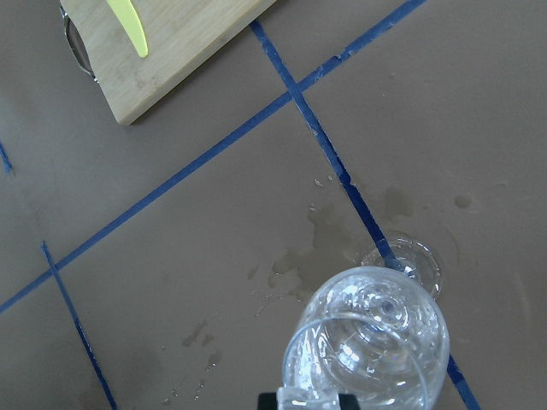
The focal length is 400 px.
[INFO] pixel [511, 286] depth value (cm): 31.4
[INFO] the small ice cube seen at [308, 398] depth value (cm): 15.5
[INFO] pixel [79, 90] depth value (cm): 48.9
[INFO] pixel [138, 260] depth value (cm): 46.9
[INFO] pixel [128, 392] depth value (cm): 48.9
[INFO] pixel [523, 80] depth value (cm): 30.1
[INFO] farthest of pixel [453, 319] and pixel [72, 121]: pixel [72, 121]
